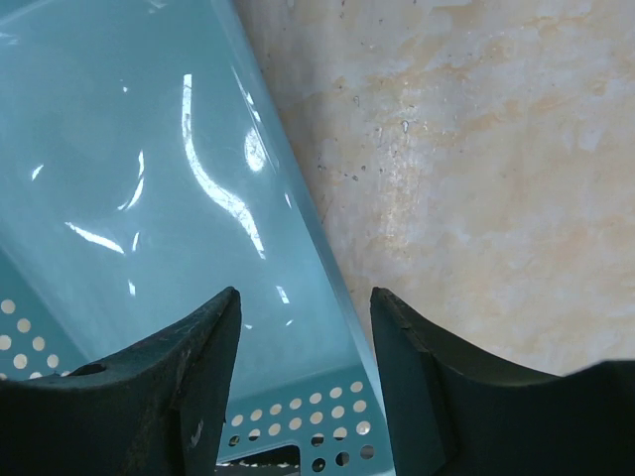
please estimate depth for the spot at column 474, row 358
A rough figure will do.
Roughly 81 millimeters
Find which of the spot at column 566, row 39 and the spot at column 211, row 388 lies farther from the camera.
The spot at column 566, row 39
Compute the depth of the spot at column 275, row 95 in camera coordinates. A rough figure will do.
Roughly 204 millimeters
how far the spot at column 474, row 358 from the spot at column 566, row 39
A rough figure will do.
Roughly 194 millimeters
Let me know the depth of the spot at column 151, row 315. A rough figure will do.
Roughly 262 millimeters
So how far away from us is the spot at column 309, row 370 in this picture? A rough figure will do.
Roughly 283 millimeters
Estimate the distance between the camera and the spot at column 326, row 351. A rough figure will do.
Roughly 276 millimeters
